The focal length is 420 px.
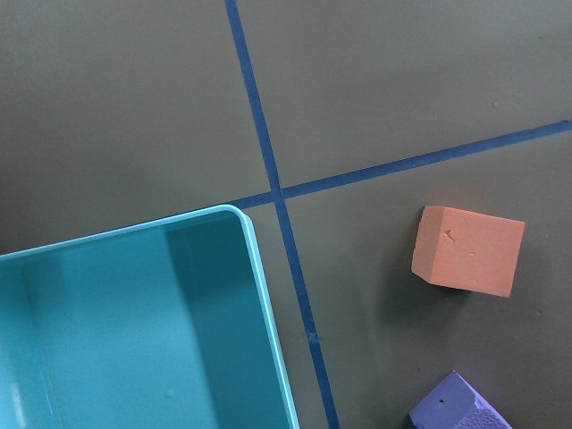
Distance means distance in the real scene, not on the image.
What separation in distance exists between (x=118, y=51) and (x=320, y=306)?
0.969 ft

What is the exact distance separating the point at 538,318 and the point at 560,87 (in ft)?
0.688

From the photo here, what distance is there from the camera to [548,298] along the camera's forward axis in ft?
1.242

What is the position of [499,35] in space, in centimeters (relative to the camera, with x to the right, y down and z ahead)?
(18.8, -16.1, 36.7)

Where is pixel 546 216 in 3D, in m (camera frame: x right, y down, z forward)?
(0.235, 0.000, 0.375)

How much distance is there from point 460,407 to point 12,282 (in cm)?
40.4

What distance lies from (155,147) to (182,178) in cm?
3.7

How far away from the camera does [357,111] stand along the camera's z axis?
1.224ft

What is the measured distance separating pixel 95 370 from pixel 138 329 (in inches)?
2.26

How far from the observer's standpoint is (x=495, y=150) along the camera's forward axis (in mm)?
372

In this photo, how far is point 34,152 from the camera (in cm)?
38.1

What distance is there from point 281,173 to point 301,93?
0.074 meters

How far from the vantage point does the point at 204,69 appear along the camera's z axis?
37.4 centimetres

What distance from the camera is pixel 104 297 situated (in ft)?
1.261

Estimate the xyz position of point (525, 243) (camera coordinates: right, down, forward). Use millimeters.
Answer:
(216, 24, 376)

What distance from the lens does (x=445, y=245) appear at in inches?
12.53

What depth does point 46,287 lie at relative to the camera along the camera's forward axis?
0.385m

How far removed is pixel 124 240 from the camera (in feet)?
1.252
